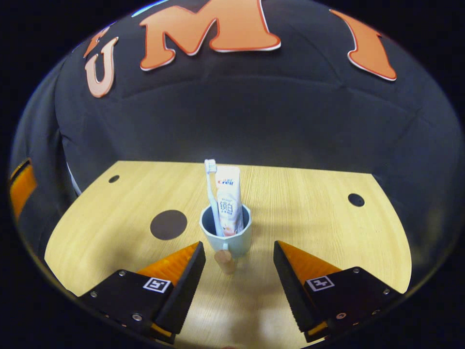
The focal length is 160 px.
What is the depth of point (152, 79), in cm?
29.5
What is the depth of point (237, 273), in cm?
21.7
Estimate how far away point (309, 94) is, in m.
0.271
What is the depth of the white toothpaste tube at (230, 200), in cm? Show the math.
Real size ≈ 3.2 cm
Opposite edges: (217, 201), (241, 200)
Size in the image = √((241 - 217)² + (201 - 200)²) = 24 px
Depth = focal length × real size / size in the image = 160 × 3.2 / 24 = 21.3 cm
